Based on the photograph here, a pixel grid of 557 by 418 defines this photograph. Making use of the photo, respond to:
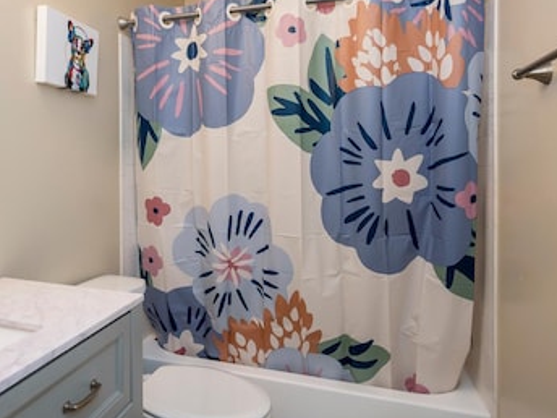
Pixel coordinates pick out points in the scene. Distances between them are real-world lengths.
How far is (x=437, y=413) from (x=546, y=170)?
940 mm

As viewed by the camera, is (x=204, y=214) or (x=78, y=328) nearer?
(x=78, y=328)

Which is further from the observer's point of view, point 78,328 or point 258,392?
point 258,392

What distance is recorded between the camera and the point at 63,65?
1425mm

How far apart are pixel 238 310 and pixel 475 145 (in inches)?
43.9

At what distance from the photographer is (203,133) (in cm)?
187

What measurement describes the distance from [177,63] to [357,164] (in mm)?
890

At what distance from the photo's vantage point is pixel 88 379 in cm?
88

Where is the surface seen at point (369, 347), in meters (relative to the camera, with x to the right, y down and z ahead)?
(0.35, 0.56, 1.83)

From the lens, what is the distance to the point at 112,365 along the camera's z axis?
38.4 inches

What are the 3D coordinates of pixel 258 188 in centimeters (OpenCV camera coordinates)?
(-10, -9, 185)

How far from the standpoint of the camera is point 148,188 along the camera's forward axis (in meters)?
1.92

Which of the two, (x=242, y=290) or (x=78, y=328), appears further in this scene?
(x=242, y=290)

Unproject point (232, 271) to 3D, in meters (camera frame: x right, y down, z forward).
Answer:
(-0.22, 0.27, 1.87)

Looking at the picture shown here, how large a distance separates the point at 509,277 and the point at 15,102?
170 cm

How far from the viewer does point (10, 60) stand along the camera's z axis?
124cm

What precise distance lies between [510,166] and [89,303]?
136 centimetres

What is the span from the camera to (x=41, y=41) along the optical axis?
1324 mm

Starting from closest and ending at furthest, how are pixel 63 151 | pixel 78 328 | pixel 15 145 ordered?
pixel 78 328 < pixel 15 145 < pixel 63 151

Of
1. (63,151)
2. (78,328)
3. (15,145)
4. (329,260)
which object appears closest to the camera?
(78,328)

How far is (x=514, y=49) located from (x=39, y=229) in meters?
1.67

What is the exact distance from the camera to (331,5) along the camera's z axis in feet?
5.82

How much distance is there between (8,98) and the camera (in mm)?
1238
